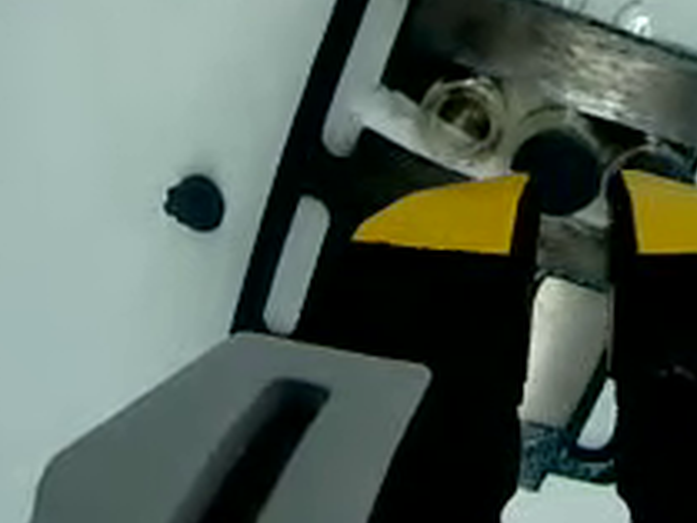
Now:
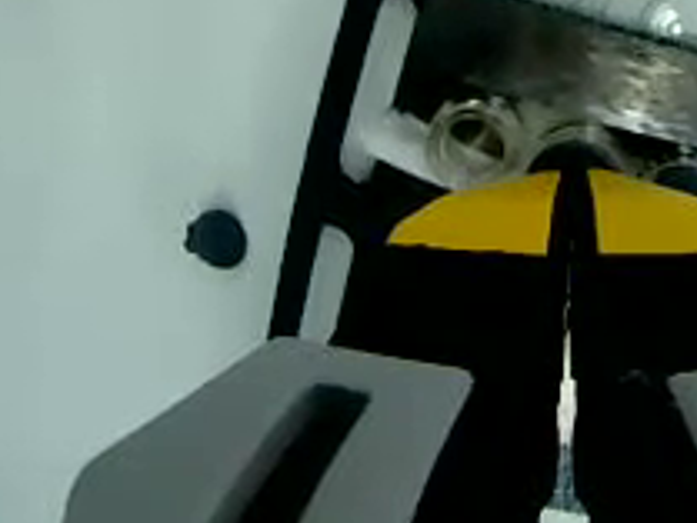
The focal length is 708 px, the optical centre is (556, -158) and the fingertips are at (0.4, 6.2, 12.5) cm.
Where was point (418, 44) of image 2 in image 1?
[409, 28]
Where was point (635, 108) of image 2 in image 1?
[610, 98]
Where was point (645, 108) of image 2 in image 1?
[619, 98]
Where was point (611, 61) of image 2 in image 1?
[592, 54]
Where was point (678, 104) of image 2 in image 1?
[649, 98]
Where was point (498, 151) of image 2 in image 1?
[483, 130]
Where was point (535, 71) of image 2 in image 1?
[521, 57]
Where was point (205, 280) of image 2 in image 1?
[181, 243]
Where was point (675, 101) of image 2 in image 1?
[647, 95]
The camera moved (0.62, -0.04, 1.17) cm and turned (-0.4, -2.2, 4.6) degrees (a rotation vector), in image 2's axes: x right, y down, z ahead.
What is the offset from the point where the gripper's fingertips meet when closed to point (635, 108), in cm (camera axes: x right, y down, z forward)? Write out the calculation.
Same point in image 1: (610, 98)
Lens distortion: noticeable, but triangulation still works here
Without the rotation = (610, 98) rotated by (0.4, 2.2, -4.6) degrees = (657, 87)
Disparity in x = 657 − 635 = 22 px
Pixels from centre = 657 − 556 = 101 px
Depth = (focal length × move right − pixels from centre × move ahead) ÷ disparity = (708 × 0.62 − 101 × 1.17) ÷ 22 = (438.96 − 118.17) ÷ 22 = 320.79 ÷ 22 = 14.6 cm
Right of the camera ≈ 1.7 cm
Down from the camera ≈ 5.8 cm
Offset = (right, down, depth) − fingertips = (1.7, 5.8, 14.6) − (0.4, 6.2, 12.5) = (1.3, -0.4, 2.1) cm
Would the fingertips close on that exact spot? no
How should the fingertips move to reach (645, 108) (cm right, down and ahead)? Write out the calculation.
Same point in image 1: (619, 98)
Lens distortion: noticeable, but triangulation still works here
Without the rotation = (619, 98) rotated by (0.4, 2.2, -4.6) degrees = (667, 87)
Disparity in x = 667 − 645 = 22 px
Pixels from centre = 667 − 556 = 111 px
Depth = (focal length × move right − pixels from centre × move ahead) ÷ disparity = (708 × 0.62 − 111 × 1.17) ÷ 22 = (438.96 − 129.87) ÷ 22 = 309.09 ÷ 22 = 14.0 cm
Right of the camera ≈ 1.9 cm
Down from the camera ≈ 5.6 cm
Offset = (right, down, depth) − fingertips = (1.9, 5.6, 14.0) − (0.4, 6.2, 12.5) = (1.5, -0.6, 1.5) cm
Would the fingertips close on that exact spot? maybe
